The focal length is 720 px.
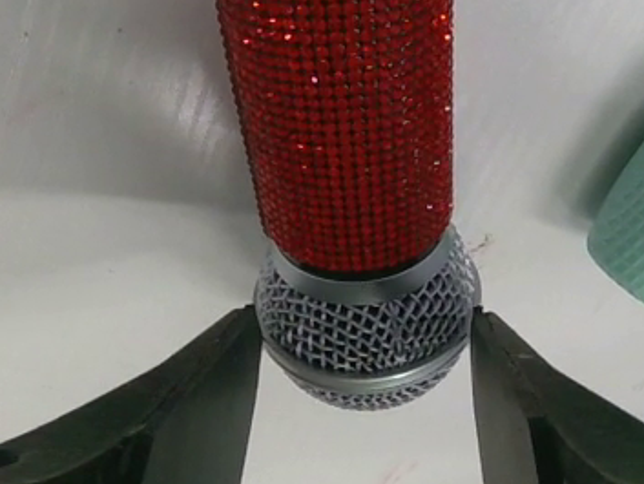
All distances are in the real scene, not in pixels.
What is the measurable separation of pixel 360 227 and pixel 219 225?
5.5 cm

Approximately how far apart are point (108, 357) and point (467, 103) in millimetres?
112

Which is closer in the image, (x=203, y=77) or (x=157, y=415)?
(x=157, y=415)

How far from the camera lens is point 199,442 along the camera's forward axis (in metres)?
0.101

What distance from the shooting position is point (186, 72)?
0.146 metres

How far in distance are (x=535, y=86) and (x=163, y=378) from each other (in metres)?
0.118

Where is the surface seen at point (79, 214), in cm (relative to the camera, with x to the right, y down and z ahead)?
(-5.2, -0.6, 16.0)

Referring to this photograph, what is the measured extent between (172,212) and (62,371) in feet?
0.181

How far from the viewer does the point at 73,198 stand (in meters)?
0.157

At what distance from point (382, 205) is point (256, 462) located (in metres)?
0.143

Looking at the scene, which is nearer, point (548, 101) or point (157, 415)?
point (157, 415)

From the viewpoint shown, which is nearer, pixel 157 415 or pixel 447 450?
pixel 157 415

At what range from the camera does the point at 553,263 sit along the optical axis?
0.221 metres

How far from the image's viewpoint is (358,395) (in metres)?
0.148

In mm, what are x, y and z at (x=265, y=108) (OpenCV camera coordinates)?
(-9, -22, 118)

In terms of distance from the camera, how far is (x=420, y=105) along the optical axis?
0.387 ft

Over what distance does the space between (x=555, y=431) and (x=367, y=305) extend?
0.201ft

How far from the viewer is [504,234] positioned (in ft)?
0.672

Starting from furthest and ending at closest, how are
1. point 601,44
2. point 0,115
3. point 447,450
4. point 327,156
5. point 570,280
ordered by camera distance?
point 447,450 → point 570,280 → point 601,44 → point 0,115 → point 327,156

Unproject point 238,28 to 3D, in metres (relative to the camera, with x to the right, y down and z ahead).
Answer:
(-0.013, -0.033, 0.112)

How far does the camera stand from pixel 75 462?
0.075 m

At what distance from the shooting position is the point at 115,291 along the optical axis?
17.7 cm

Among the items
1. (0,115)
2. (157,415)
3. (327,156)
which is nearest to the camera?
(157,415)
